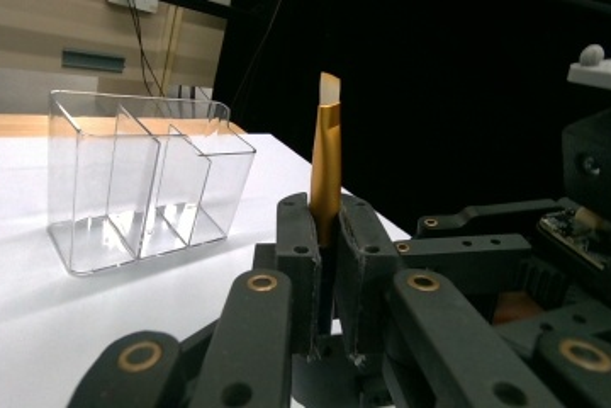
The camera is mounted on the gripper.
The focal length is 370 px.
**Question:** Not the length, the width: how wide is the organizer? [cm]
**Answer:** about 13.2 cm

